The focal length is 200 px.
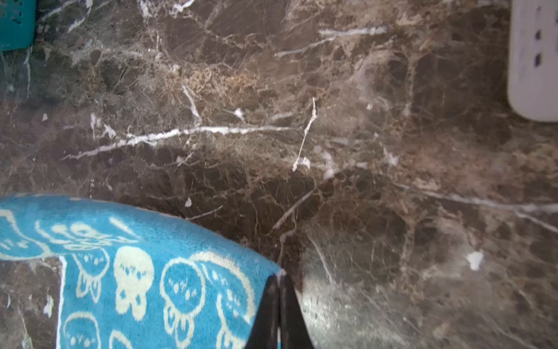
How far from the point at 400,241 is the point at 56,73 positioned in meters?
0.398

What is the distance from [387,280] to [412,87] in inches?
4.98

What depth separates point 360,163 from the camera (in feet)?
0.466

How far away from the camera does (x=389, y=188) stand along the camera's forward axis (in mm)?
137

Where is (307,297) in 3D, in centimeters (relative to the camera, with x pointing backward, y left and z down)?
(-15.1, -2.3, 8.8)

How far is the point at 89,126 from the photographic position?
218mm

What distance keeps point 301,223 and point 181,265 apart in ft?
0.369

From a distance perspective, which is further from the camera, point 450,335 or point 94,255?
point 94,255

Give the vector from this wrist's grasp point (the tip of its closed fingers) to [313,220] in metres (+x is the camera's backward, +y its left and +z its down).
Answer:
(-0.056, -0.028, -0.018)

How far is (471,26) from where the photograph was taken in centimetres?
12.5

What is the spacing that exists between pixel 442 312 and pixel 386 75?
0.504 feet

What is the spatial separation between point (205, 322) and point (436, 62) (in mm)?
253

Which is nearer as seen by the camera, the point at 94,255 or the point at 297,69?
the point at 297,69

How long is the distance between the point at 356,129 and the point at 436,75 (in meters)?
0.059

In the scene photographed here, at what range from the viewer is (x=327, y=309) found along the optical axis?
0.481 feet

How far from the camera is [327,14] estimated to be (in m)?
0.150

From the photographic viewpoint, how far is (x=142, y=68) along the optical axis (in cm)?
19.9

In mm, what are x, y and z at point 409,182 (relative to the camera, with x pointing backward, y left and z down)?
(-134, -90, 5)

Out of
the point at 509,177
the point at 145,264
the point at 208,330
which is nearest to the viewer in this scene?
the point at 509,177

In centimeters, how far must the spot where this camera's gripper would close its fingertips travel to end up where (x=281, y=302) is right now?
2.1

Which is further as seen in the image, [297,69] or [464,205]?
[297,69]

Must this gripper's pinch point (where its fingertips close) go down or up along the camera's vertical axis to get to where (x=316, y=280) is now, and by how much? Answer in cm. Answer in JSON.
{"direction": "down", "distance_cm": 2.5}

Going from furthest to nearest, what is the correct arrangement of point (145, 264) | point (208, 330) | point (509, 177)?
point (145, 264) > point (208, 330) > point (509, 177)

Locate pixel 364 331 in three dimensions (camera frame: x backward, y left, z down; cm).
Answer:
(-14.0, -6.2, 10.5)

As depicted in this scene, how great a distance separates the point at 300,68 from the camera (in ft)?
0.508

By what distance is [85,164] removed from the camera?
0.219 metres

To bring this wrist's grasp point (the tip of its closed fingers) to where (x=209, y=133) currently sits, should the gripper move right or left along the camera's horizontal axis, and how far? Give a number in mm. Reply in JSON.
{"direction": "left", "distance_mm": 61}
